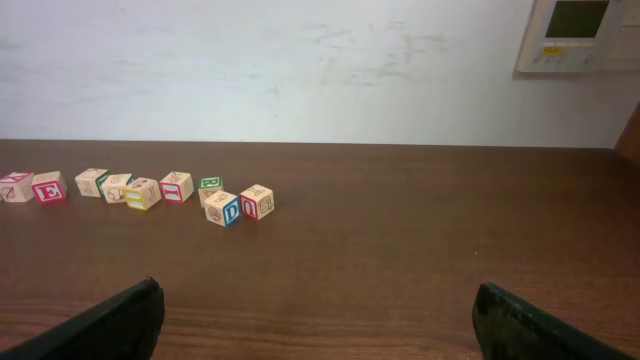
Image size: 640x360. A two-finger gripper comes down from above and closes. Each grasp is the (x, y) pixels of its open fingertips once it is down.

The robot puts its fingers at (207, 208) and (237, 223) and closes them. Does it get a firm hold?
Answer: Yes

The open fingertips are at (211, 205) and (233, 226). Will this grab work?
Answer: Yes

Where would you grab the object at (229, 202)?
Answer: [[202, 211], [230, 227]]

